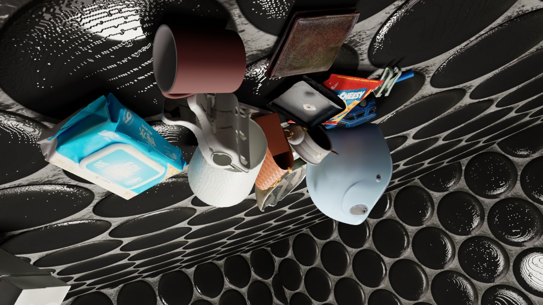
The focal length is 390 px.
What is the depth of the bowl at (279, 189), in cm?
102.4
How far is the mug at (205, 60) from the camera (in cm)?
45.3
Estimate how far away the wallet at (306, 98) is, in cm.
67.7
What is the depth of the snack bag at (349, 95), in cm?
73.1
